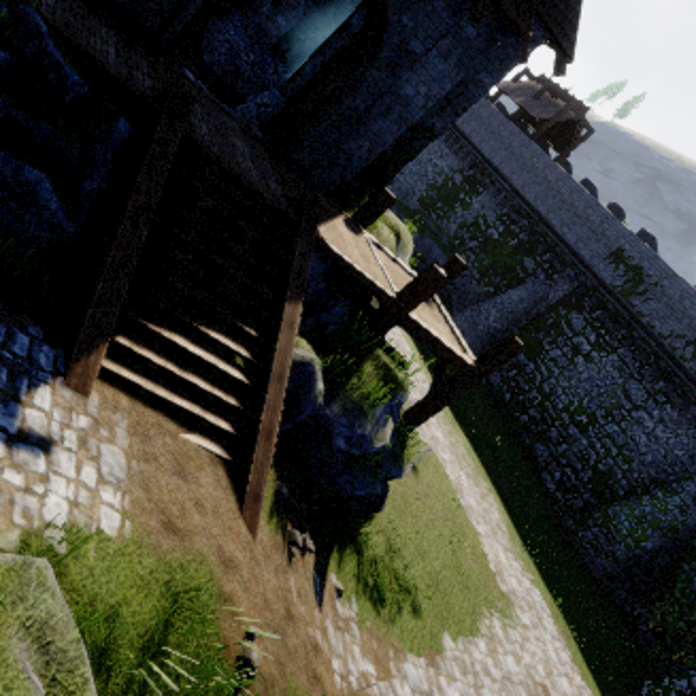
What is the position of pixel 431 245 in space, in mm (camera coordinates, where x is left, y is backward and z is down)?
(-4464, -39376, -5891)

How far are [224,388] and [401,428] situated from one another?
652 centimetres

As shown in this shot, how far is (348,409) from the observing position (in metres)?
11.7

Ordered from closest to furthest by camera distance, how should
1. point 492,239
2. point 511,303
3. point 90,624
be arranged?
point 90,624 < point 511,303 < point 492,239

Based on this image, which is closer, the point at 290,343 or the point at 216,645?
the point at 216,645

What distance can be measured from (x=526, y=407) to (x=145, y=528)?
3093 centimetres

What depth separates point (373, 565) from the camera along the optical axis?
14.8 metres

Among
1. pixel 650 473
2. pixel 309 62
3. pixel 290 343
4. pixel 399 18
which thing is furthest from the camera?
pixel 650 473

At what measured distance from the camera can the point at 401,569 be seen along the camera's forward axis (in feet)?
51.9

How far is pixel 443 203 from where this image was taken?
46.8m

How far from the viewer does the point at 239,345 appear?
9951mm

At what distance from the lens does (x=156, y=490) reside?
7775 mm

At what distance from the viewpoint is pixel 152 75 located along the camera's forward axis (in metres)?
10.4

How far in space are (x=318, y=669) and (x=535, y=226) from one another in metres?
34.7

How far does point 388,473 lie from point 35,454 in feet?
30.0

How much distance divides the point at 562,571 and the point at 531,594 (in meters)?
5.08

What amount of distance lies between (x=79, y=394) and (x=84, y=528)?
1.72 metres

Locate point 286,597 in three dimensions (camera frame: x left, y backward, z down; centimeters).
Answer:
(92, -978, 346)

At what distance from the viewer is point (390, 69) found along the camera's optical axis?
1295 cm

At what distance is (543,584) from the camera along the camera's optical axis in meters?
23.2

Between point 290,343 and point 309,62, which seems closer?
point 290,343

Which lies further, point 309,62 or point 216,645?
point 309,62

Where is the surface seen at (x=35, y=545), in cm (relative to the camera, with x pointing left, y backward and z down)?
(278, -582, 175)
